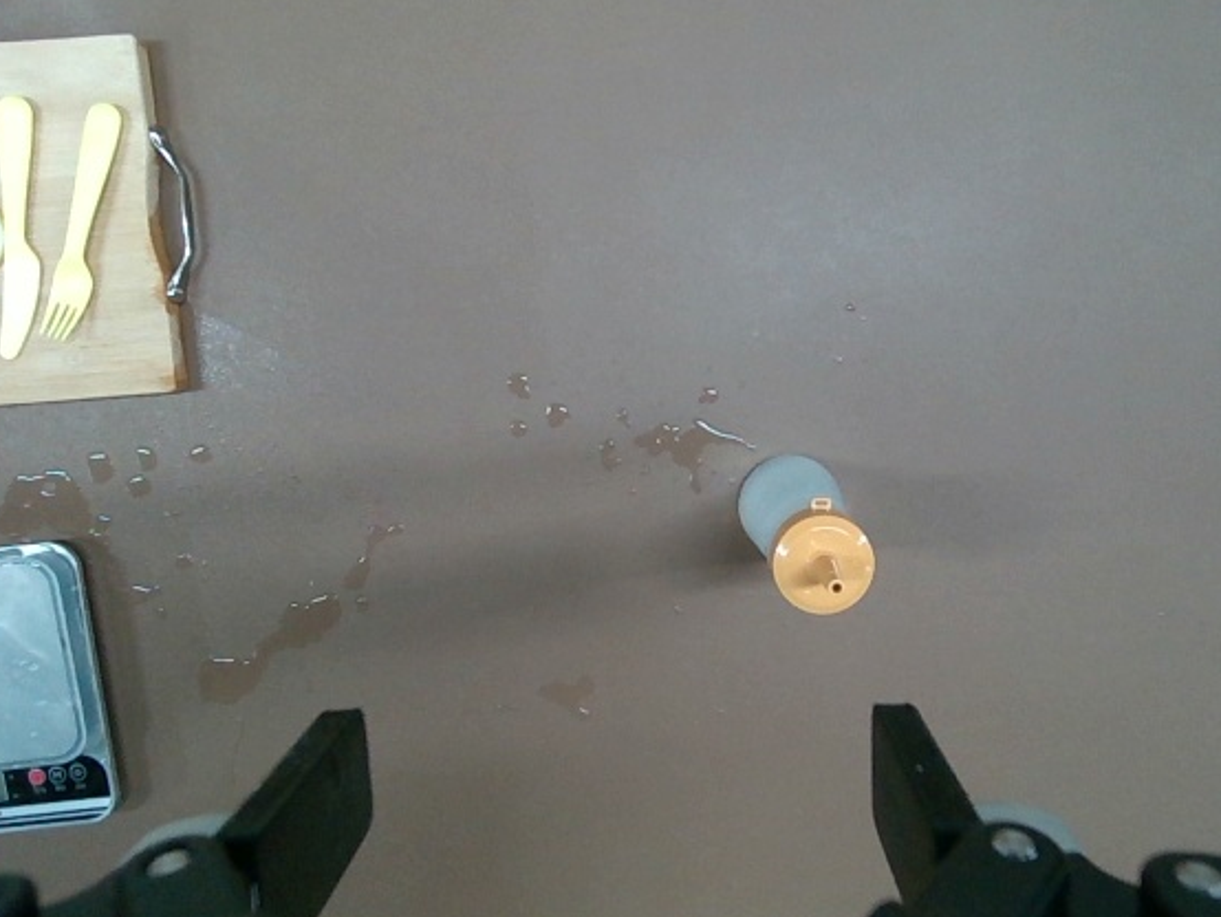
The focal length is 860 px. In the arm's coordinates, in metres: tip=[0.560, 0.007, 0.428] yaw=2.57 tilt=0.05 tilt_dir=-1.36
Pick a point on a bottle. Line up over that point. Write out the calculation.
Bottle: at (818, 552)
Going straight down, the gripper lands at: (680, 442)
Offset right in the picture ≈ 0.075 m
Offset up in the picture ≈ -0.039 m
Picture right, in the arm's axes = (cos(yaw), sin(yaw)) = (cos(2.57), sin(2.57)) = (-0.841, 0.541)
Picture up, in the arm's axes = (-sin(yaw), cos(yaw)) = (-0.541, -0.841)
Move = offset right × picture right + offset up × picture up = 0.075 × (-0.841, 0.541) + (-0.039) × (-0.541, -0.841) = (-0.042, 0.073) m
Target = tip + move = (0.560, 0.007) + (-0.042, 0.073) = (0.518, 0.080) m
Distance to move = √((-0.042)² + 0.073²) = 0.084 m
Lined up already (within 0.02 m)? 0.084 ≥ 0.02, so no
